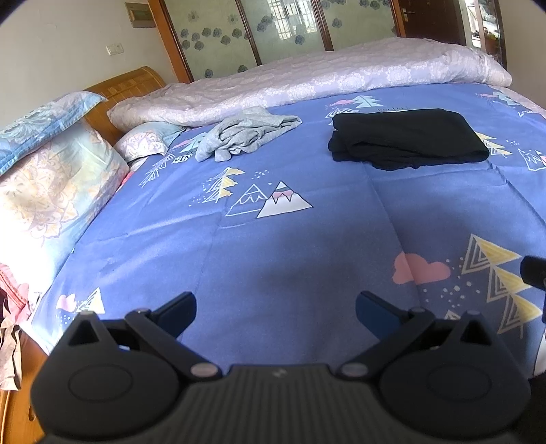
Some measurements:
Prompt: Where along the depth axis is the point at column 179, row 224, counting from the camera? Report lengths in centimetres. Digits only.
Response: 43.9

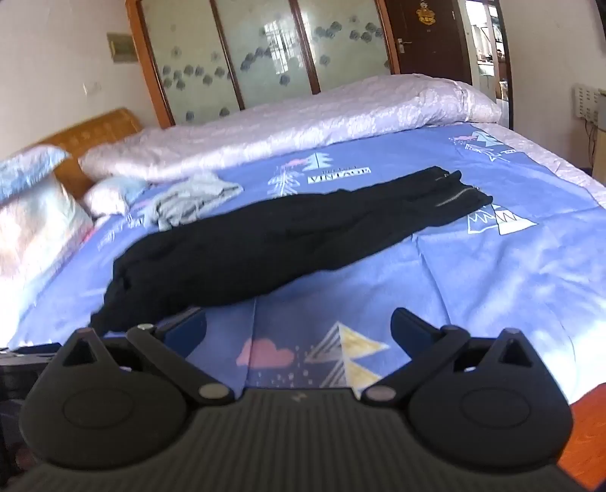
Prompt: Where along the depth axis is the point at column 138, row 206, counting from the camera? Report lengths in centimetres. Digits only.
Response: 99.2

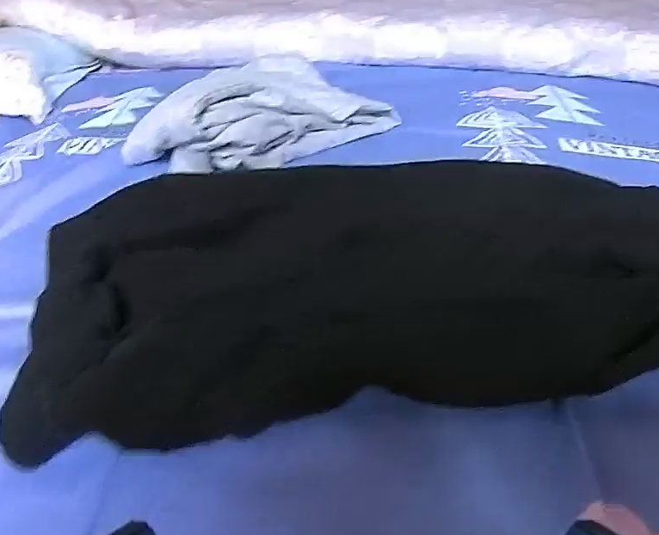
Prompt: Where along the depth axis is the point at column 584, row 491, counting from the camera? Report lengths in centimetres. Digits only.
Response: 28.4

